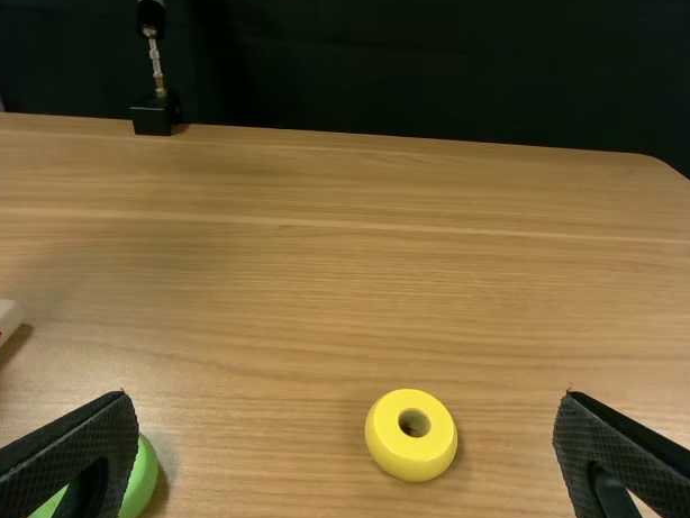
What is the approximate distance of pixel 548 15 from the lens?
601 mm

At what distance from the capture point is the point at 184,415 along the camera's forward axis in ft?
0.81

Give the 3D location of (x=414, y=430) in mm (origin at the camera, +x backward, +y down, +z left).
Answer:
(-238, 94, -38)

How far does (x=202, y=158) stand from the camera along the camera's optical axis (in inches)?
20.01

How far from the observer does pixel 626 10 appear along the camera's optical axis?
0.59m

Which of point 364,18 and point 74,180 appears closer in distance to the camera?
point 74,180

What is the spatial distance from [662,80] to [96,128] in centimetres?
80.4

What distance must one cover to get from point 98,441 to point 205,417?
178mm

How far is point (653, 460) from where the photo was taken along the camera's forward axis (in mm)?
65

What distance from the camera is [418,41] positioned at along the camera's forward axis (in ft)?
2.07

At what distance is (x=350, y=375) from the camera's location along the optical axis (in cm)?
27.8

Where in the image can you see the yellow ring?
(390, 446)

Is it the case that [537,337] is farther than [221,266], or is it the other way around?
[221,266]

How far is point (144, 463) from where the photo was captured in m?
0.20

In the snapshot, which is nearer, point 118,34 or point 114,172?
point 114,172

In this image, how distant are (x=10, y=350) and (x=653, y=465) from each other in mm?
333

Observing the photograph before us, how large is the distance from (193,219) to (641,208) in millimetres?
484

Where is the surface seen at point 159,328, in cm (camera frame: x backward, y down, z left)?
(-29.7, 4.8, 12.7)
